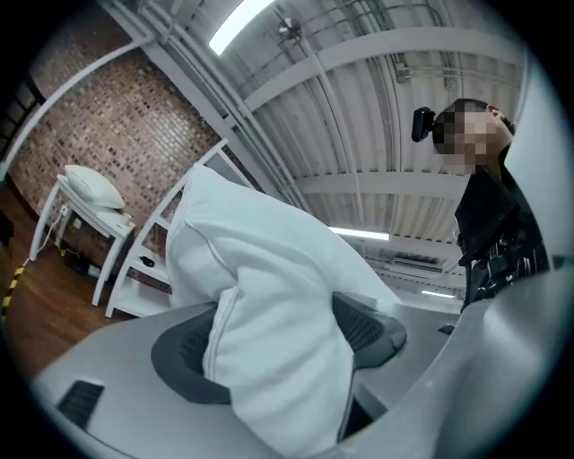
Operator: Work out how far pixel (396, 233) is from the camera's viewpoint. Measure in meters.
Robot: about 2.668 meters
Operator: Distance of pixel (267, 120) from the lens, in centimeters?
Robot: about 183.2 centimeters
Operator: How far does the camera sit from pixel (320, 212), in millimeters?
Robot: about 3454 millimeters
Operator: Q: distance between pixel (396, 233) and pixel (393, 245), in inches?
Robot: about 11.4 inches
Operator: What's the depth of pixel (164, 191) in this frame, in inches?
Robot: about 50.7 inches
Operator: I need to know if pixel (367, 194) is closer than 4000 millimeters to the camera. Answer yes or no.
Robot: yes
